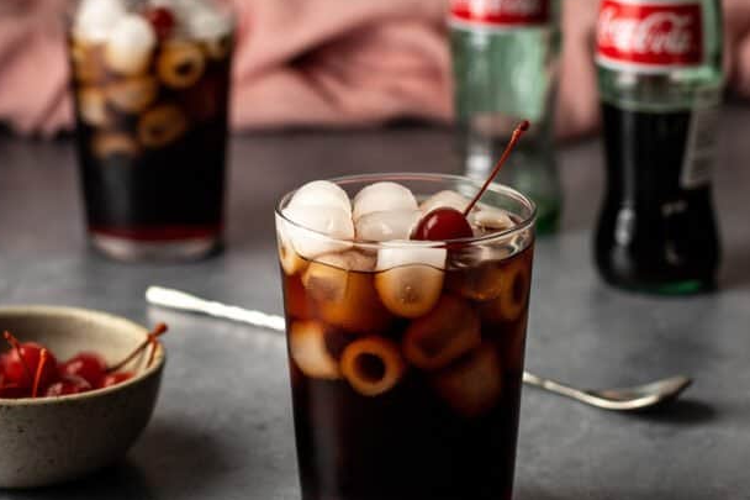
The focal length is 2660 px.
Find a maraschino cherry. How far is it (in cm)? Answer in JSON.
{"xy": [450, 215], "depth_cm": 95.6}
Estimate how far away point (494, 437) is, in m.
0.985
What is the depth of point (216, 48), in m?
1.364
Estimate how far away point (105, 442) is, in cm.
105.2
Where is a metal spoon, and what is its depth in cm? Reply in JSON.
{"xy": [535, 382], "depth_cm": 118.8}
